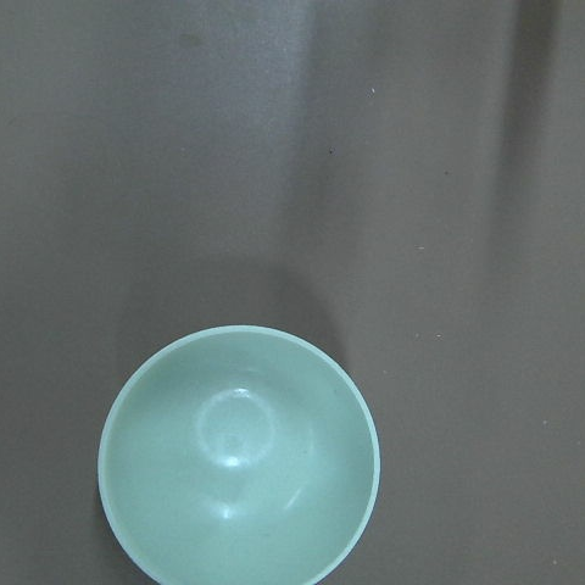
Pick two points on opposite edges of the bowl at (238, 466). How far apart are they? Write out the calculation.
True size ≈ 13.4 cm
Opposite edges: (99, 455), (378, 455)
Size in pixels = 378 - 99 = 279 px
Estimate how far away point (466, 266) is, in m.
0.33
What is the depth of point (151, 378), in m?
0.28
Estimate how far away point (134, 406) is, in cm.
28.0
